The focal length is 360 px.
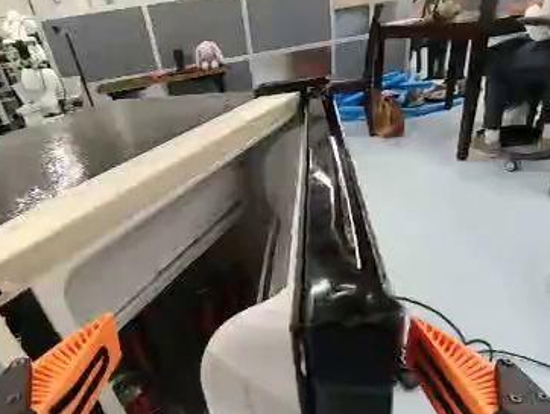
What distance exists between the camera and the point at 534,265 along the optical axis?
1.368 meters

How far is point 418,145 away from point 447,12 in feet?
2.699

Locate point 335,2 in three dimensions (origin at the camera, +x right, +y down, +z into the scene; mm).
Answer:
(563, -1919, 3695)

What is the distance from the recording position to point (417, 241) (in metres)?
1.598

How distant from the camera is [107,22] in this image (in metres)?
3.238

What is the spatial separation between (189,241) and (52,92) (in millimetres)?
2858

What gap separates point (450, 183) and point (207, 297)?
6.126 ft

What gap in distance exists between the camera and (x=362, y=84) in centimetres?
301.9

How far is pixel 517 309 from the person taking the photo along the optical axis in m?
1.172

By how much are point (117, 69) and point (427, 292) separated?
10.705 ft

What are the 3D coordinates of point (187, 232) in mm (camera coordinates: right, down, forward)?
(-109, 32, 448)

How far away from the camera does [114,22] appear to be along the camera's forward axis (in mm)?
3253

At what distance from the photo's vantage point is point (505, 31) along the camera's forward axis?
6.521 ft

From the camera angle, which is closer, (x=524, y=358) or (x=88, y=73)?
(x=524, y=358)

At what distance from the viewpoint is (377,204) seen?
1.964m

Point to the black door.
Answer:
(345, 326)

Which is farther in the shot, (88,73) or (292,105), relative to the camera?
(88,73)

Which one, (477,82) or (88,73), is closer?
(477,82)
